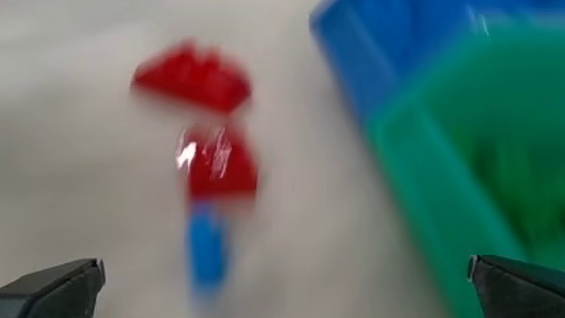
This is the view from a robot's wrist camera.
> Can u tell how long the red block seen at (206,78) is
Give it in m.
0.06 m
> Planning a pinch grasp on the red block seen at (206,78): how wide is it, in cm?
3 cm
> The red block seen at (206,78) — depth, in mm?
291 mm
